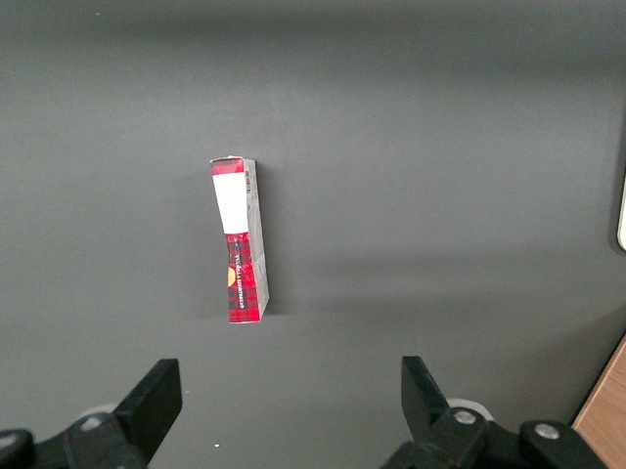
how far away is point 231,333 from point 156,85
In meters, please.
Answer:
~0.358m.
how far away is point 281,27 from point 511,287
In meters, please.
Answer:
~0.476m.
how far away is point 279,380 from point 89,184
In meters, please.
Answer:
~0.391m.
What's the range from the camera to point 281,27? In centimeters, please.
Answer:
~47.7cm.
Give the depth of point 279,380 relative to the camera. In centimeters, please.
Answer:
~57.8cm.
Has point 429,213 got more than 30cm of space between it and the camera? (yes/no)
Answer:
Yes.
